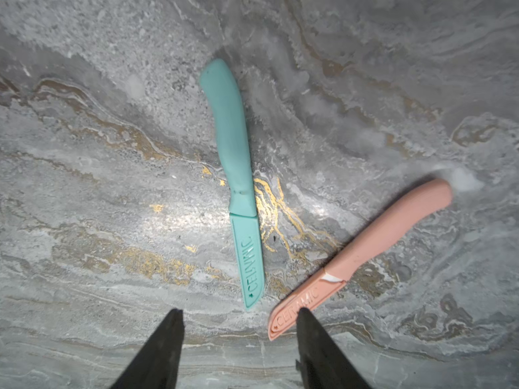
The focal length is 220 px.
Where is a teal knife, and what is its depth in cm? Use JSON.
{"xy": [218, 83], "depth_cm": 11.8}
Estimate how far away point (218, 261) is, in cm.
17.6
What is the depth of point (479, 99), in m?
0.119
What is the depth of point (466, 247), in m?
0.154
